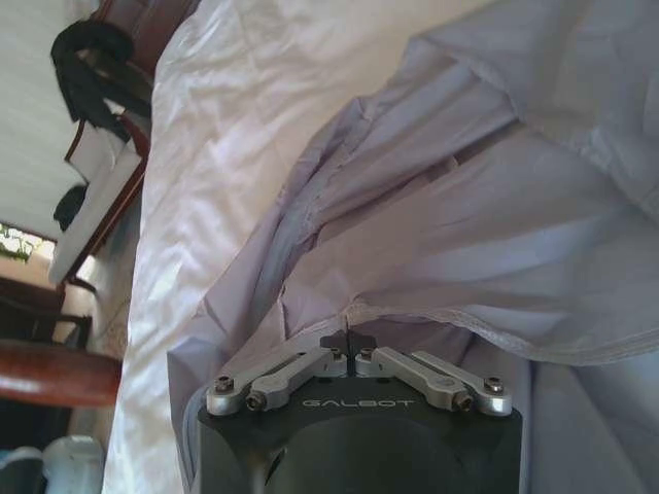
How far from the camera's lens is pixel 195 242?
1.831 ft

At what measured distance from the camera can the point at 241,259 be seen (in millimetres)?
324

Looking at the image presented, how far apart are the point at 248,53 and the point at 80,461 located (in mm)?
2160

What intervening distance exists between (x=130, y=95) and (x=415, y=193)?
2.741m

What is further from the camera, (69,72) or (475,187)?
(69,72)

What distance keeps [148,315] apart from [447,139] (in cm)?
50.0

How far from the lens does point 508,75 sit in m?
0.259

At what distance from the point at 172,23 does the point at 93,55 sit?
52.7 cm

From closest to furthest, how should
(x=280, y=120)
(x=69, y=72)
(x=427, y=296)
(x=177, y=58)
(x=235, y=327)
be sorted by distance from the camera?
(x=427, y=296) → (x=235, y=327) → (x=280, y=120) → (x=177, y=58) → (x=69, y=72)

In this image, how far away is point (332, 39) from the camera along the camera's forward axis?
0.490 m

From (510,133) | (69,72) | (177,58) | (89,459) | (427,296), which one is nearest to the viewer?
(427,296)

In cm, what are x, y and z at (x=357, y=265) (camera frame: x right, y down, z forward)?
(2.1, 0.9, 24.9)

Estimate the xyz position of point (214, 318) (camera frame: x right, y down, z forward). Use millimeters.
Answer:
(-89, 55, 326)

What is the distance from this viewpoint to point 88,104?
8.189ft

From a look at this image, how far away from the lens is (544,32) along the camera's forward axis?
0.828ft

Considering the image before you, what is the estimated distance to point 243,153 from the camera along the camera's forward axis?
53.8cm

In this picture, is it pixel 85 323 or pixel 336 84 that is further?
pixel 85 323

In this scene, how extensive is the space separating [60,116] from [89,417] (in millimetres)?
2359

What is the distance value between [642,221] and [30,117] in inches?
159.78

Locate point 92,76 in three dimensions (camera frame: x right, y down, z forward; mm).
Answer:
(-1374, -1029, 2368)

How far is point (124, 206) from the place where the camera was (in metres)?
3.123

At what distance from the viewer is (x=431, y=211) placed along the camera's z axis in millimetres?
238

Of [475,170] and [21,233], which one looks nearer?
[475,170]
